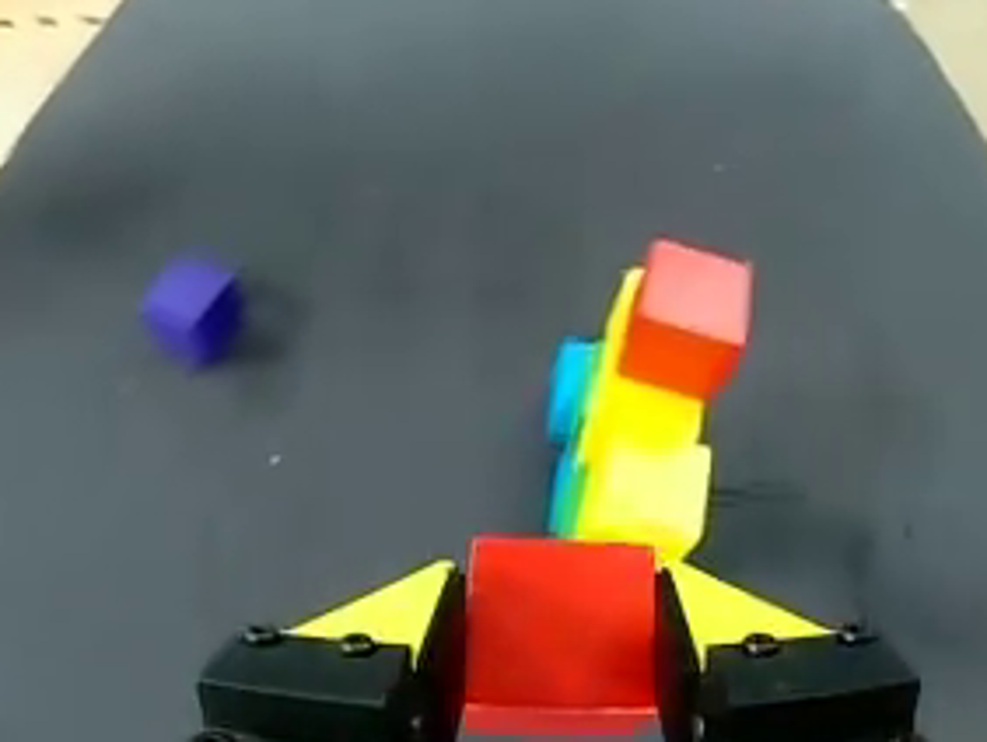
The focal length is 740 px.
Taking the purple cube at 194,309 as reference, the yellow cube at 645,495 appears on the right side in the photo.
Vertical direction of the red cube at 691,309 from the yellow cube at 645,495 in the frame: up
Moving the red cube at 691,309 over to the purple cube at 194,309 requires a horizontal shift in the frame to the left.
